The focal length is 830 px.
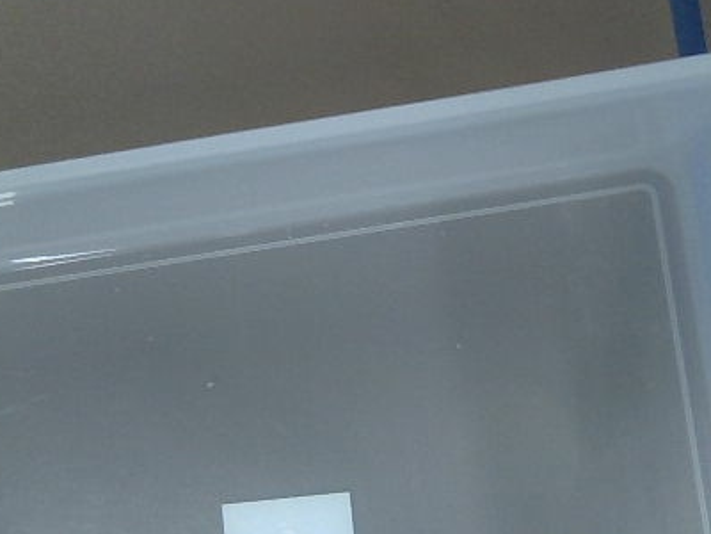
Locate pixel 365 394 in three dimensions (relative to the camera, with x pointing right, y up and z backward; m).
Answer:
(0.003, -0.044, -0.288)

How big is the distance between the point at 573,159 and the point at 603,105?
0.071m

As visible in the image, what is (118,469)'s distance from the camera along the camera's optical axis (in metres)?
0.293

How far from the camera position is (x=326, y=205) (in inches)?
11.40

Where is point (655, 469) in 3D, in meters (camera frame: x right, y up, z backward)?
(0.103, -0.070, -0.278)

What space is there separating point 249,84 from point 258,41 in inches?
0.61

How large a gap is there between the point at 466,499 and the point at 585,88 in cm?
15.4

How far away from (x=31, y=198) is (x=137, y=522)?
0.452 feet

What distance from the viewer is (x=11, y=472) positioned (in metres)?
0.296

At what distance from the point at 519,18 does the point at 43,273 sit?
0.624 feet

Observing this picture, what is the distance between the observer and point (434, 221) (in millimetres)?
288

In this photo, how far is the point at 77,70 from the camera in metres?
0.304

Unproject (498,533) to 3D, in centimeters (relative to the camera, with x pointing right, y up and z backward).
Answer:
(5.0, -9.2, -28.1)

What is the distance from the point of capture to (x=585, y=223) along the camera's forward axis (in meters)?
0.284

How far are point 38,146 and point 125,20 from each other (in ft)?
0.179

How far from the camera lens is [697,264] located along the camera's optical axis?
0.268 metres

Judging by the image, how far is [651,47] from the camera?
287 mm

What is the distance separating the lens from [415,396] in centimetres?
28.6
